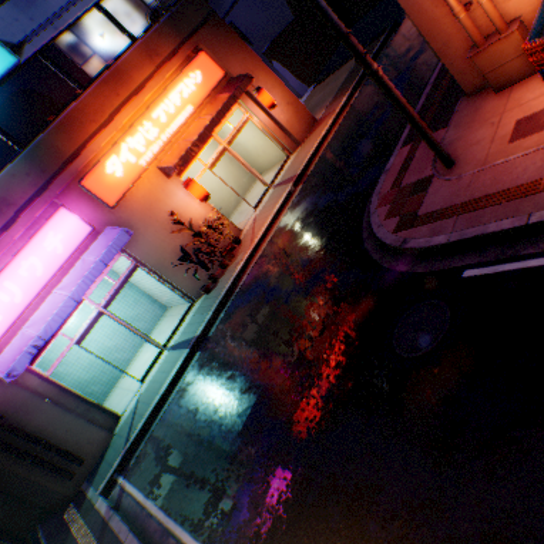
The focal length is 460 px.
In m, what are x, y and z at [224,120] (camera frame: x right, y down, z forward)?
(-1.76, -5.87, 17.84)

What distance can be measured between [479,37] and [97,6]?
41.7ft

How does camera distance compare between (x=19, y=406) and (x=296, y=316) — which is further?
(x=19, y=406)

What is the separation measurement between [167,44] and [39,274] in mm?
9088

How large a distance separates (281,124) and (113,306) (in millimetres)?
9717

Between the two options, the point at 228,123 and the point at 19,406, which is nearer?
the point at 19,406

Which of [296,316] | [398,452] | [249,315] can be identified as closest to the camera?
[398,452]

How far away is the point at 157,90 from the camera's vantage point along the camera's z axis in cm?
1671

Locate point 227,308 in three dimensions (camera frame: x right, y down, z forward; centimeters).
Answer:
(-130, 109, 1407)

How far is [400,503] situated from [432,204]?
530 centimetres

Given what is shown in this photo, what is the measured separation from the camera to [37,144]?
1401 cm

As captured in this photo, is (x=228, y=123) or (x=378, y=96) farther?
(x=228, y=123)

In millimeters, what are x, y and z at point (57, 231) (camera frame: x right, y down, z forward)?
(-6185, -1201, 14034)

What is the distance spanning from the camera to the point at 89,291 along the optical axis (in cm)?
1458

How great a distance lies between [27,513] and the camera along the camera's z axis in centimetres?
1382

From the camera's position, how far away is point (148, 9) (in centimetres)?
1707

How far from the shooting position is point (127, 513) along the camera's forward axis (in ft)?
34.6

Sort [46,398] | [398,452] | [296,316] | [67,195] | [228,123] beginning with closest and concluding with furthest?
1. [398,452]
2. [296,316]
3. [46,398]
4. [67,195]
5. [228,123]

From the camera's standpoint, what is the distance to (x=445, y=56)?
9.47 meters

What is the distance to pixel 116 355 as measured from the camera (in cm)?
1753

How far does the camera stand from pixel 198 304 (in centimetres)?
1592

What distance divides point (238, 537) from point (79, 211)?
1094cm

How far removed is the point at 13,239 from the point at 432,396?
1214 cm
